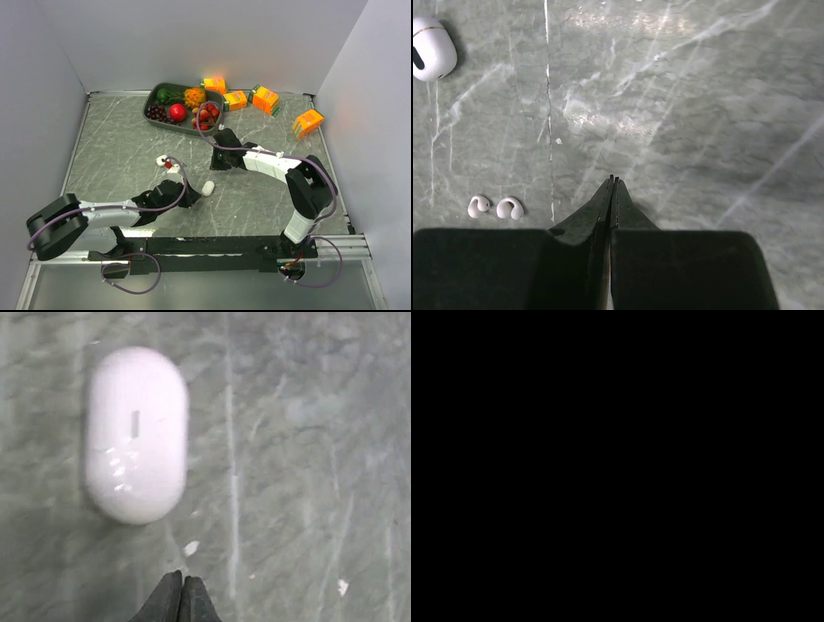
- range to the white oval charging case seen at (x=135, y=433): 7.1 inches
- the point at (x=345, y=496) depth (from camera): 11.3 inches
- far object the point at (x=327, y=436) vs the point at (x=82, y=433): the point at (x=327, y=436)
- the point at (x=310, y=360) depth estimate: 11.2 inches
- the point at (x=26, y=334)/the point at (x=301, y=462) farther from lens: the point at (x=301, y=462)
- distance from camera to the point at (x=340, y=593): 10.8 inches
